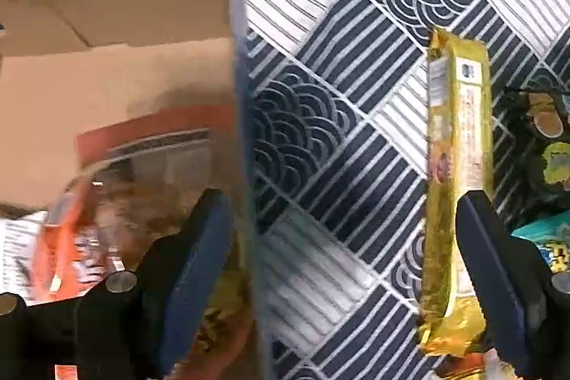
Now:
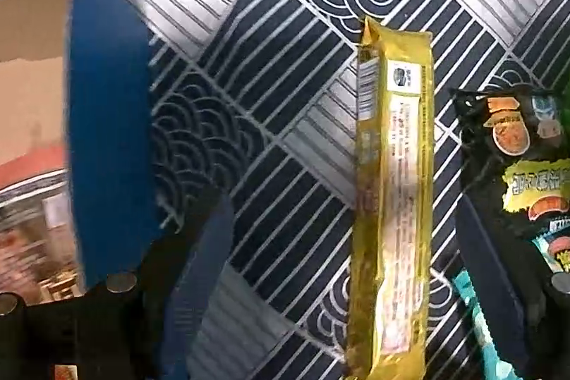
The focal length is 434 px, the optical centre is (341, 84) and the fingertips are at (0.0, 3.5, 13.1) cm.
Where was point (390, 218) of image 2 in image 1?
[462, 181]
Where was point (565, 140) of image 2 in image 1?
out of view
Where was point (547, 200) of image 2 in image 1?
out of view
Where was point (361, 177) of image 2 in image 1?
[434, 151]
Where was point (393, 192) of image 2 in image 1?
[464, 159]
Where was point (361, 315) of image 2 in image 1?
[436, 267]
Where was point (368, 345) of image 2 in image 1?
[443, 293]
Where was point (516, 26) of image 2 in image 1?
[547, 40]
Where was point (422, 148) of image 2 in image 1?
[484, 126]
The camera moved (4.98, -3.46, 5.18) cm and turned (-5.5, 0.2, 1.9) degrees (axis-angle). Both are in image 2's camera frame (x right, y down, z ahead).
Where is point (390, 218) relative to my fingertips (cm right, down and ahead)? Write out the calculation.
Match in image 1: (462, 181)
Lens distortion: small
Without the rotation = (462, 181) rotated by (5.5, -0.2, -1.9) degrees = (461, 134)
Shift in y = 134 - 218 = -84 px
Pixels from centre = 134 - 84 = 50 px
Depth = (focal length * move down - pixels from centre * move ahead) / shift = (434 * (-3.46) - 50 * 5.18) / (-84) = (-1501.64 - 259) / (-84) = -1760.64 / (-84) = 21.0 cm
Right of the camera ~ 2.5 cm
Down from the camera ~ 6.7 cm
From the fingertips = (right, down, depth) - fingertips = (2.5, 6.7, 21.0) - (0.0, 3.5, 13.1) = (2.5, 3.2, 7.9) cm
Between the fingers? no
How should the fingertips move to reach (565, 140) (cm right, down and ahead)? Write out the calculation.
Match in image 1: out of view, so can't triangulate
Depth by eye ~ 24.1 cm
Right of the camera ~ 13.9 cm
Down from the camera ~ 3.5 cm
From the fingertips = (right, down, depth) - fingertips = (13.9, 3.5, 24.1) - (0.0, 3.5, 13.1) = (13.9, 0.0, 11.0) cm
Between the fingers? no
